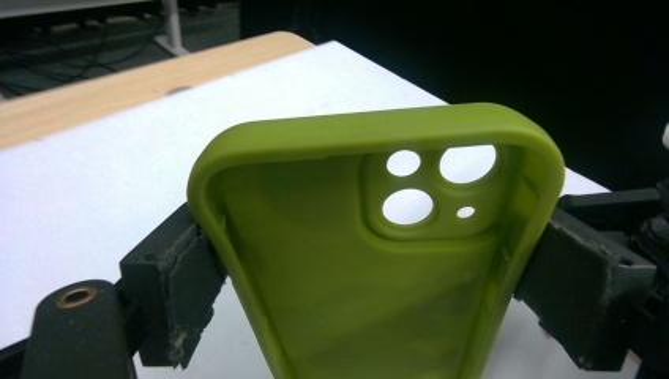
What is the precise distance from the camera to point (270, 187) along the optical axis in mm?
76

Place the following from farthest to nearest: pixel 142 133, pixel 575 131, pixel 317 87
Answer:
1. pixel 575 131
2. pixel 317 87
3. pixel 142 133

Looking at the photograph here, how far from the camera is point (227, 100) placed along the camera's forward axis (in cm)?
36.3

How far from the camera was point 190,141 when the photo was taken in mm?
309

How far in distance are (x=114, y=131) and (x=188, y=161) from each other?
74 mm

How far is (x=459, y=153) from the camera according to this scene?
1.248ft

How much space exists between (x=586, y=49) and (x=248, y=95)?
2.305 ft

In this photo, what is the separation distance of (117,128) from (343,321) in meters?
0.297

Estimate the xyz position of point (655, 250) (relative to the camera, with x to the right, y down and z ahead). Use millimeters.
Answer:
(122, 23, 128)

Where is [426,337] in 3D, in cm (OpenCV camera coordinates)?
(2.8, 4.5, 10.3)

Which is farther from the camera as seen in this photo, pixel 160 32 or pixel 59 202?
pixel 160 32

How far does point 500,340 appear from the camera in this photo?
23.8 centimetres

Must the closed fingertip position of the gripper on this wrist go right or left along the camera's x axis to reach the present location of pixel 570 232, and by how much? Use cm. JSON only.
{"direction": "right", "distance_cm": 3.8}

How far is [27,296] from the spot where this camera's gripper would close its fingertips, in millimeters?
212

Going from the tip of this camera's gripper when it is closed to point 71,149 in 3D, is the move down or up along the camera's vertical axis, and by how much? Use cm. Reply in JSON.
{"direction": "up", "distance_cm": 3.9}

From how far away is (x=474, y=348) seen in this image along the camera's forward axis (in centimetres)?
10.0

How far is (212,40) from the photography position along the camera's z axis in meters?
1.851

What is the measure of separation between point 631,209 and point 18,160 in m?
0.384

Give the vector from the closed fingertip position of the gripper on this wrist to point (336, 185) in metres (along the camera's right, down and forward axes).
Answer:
(-0.010, -0.007, -0.036)

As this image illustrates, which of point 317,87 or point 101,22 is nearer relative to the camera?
point 317,87

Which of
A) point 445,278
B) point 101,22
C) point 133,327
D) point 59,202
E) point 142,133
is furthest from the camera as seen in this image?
point 101,22

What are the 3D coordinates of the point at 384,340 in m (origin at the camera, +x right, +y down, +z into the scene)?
(0.016, 0.047, 0.105)

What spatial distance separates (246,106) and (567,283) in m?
0.340

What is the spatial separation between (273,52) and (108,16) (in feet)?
5.798

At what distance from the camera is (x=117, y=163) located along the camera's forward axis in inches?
10.85

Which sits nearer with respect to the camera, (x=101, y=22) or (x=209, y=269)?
(x=209, y=269)

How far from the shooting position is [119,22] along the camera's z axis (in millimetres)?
1761
